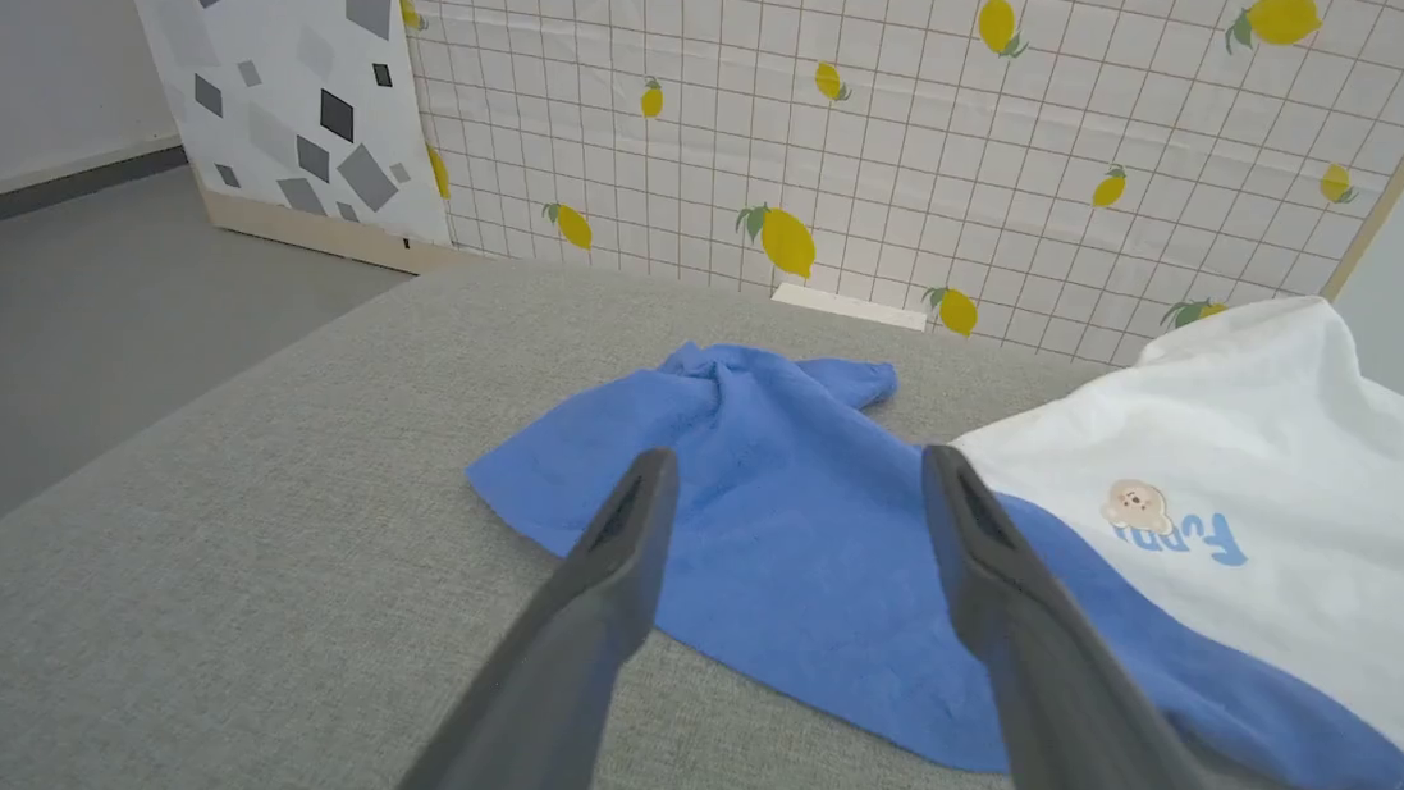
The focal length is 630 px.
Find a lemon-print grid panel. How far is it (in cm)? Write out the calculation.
Location: (983, 153)
Endpoints: (447, 174), (1393, 174)
Size in the image = 1393 − 447 = 946 px
Real size ≈ 125.3 cm
Distance = focal length × real size ÷ size in the image = 630 × 125.3 ÷ 946 = 83.4 cm
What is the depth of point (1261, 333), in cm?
30.5
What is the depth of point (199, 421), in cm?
26.6
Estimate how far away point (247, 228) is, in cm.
117.3
